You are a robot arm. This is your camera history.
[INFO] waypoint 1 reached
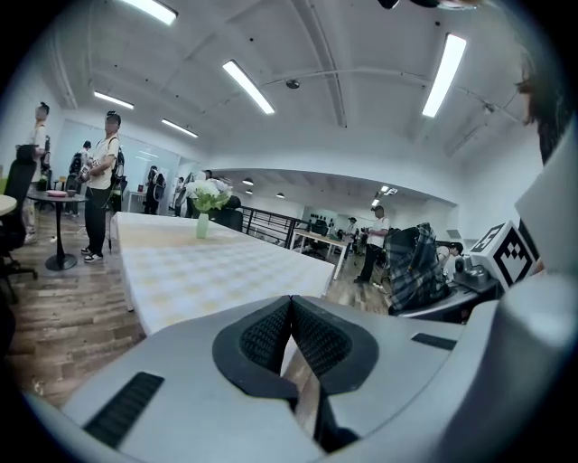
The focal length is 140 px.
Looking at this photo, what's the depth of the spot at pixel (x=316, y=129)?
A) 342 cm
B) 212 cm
A
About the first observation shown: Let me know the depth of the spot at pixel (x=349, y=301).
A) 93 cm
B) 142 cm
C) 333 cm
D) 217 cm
D
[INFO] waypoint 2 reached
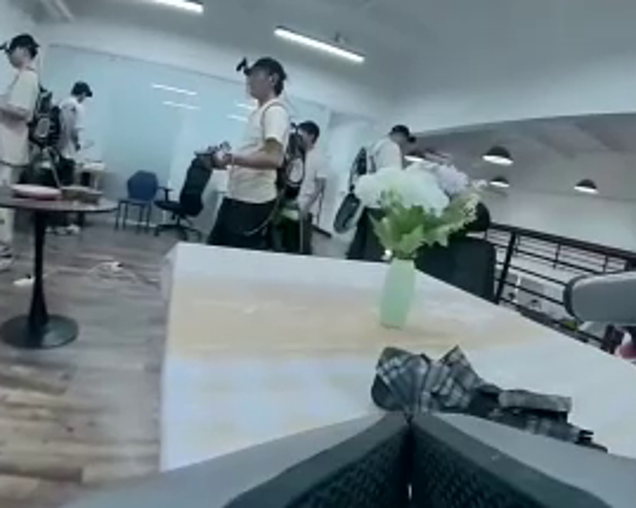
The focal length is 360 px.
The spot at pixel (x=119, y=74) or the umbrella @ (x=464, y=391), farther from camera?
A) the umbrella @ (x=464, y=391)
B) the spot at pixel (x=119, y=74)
B
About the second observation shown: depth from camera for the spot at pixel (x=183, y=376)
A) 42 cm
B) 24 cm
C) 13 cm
A
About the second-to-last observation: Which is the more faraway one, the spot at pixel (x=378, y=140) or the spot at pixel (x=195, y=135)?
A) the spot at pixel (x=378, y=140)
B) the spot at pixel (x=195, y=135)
B
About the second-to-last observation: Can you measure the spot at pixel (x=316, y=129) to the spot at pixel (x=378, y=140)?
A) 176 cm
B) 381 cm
A
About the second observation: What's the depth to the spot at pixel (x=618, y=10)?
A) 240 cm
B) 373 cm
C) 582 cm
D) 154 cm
A
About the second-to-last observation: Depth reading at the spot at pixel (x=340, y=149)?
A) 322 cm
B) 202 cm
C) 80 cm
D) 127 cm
A
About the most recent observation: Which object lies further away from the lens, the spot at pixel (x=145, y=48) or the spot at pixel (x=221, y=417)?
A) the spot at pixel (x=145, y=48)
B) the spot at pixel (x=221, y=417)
A
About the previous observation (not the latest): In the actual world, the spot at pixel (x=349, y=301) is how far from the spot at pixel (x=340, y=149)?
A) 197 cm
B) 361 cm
B
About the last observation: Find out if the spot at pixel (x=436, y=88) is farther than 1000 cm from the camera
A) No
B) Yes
A
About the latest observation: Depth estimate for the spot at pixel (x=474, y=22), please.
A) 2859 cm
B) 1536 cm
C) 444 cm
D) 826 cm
C
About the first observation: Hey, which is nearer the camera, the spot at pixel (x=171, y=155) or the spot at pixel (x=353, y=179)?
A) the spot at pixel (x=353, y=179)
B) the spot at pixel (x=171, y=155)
A
